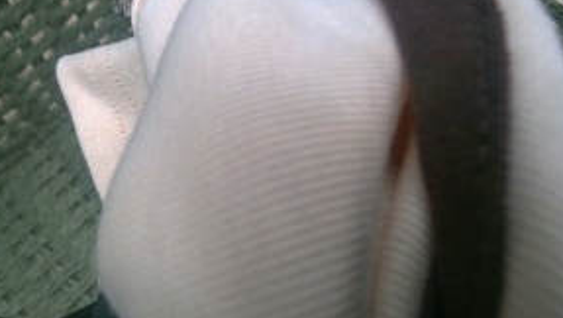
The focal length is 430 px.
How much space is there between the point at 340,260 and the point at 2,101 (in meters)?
0.166

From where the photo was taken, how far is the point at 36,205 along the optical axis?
7.14 inches

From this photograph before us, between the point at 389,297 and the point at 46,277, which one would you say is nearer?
the point at 389,297

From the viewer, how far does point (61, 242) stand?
17.7 cm

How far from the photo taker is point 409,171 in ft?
0.197

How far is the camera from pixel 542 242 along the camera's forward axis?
51 millimetres

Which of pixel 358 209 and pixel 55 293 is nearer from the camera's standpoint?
pixel 358 209

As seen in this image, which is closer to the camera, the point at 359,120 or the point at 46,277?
the point at 359,120

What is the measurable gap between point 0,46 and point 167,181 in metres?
0.131

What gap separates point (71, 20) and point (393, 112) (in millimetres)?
155

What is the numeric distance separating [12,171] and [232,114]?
174 millimetres

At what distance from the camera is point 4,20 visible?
143 mm

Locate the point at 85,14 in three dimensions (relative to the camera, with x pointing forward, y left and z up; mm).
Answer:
(169, 80, 59)

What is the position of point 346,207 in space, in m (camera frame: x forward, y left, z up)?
(0.055, -0.008, -0.006)

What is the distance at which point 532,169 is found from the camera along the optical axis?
53mm

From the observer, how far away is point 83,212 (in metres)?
0.182

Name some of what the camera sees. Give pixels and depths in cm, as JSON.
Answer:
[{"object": "cream cloth", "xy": [261, 185], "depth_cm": 5.4}]

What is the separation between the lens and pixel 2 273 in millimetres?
170
